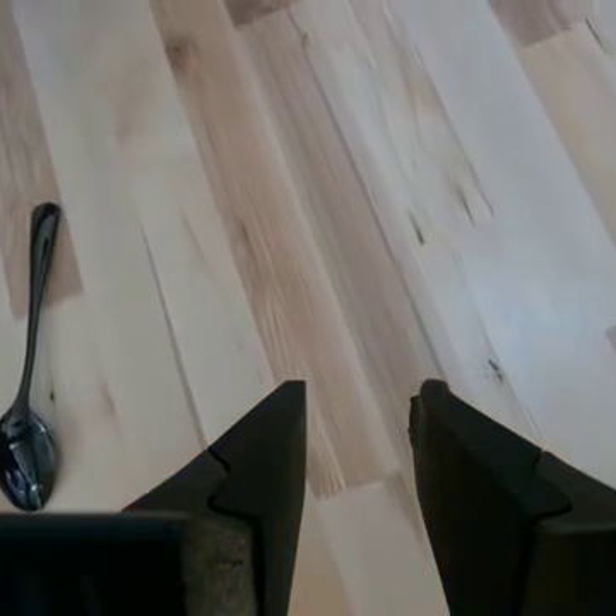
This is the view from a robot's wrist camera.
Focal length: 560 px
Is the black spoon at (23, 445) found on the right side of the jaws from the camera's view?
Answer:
No.
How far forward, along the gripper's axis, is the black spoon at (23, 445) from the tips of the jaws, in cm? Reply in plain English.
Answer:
Something like 15.1 centimeters.
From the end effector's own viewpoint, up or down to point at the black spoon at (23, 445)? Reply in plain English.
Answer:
Go down.
